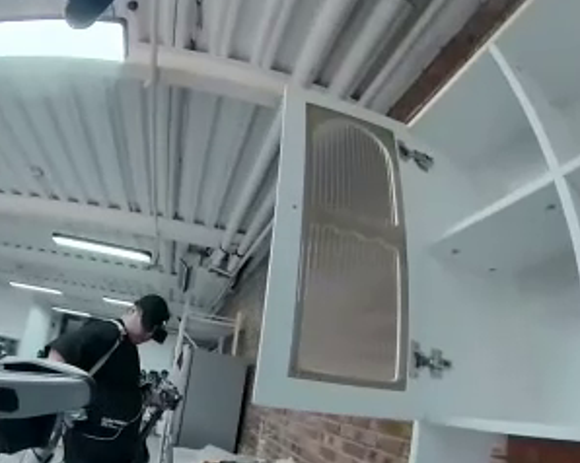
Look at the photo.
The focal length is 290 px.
(1) point (x=232, y=388) vs point (x=222, y=284), which is further away
(A) point (x=222, y=284)
(B) point (x=232, y=388)
Solution: A
(2) Check whether the distance from the camera to point (x=191, y=144) exceeds 1.1 m.
(A) Yes
(B) No
Solution: A
(3) Which lies at a shorter distance from the camera: point (x=341, y=462) or point (x=10, y=181)?
(A) point (x=10, y=181)
(B) point (x=341, y=462)
Solution: B
(4) For this image, determine the depth of point (x=454, y=321).
(A) 0.9 m
(B) 2.2 m
(C) 0.5 m
(D) 1.4 m
Solution: C
